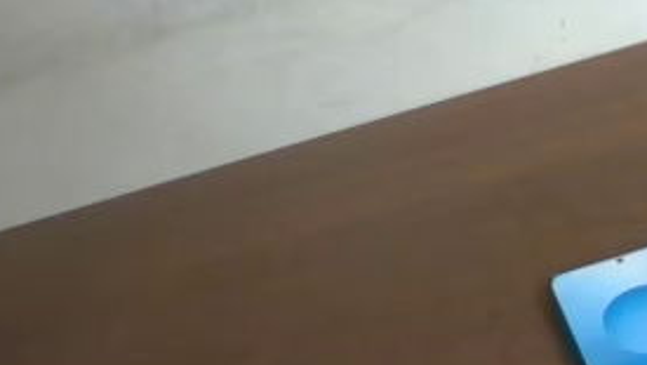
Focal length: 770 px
nearer the camera? the spot at pixel (156, 41) or the spot at pixel (568, 241)
A: the spot at pixel (568, 241)
B: the spot at pixel (156, 41)
A: the spot at pixel (568, 241)
Can you measure the spot at pixel (156, 41) to the spot at pixel (69, 175)?
A: 14.5 cm
B: 26.3 cm
C: 47.7 cm
D: 8.0 cm
A: 14.5 cm
camera to the spot at pixel (448, 128) distance pls
A: 57.6 cm
B: 27.7 cm
C: 6.4 cm
D: 13.4 cm
A: 57.6 cm
Which one is more distant from the lens: the spot at pixel (198, 300) or the spot at pixel (434, 85)?
A: the spot at pixel (198, 300)
B: the spot at pixel (434, 85)
B: the spot at pixel (434, 85)
